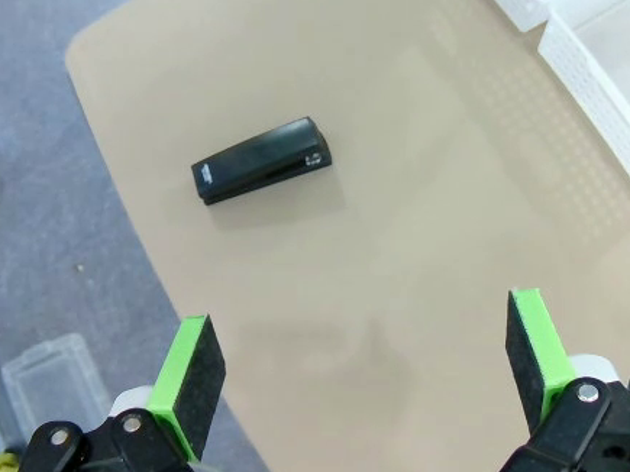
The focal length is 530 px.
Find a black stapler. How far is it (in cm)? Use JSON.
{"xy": [293, 151], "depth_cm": 42.6}
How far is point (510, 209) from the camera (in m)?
0.45
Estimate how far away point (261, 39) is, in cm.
51.4
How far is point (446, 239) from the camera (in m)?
0.45
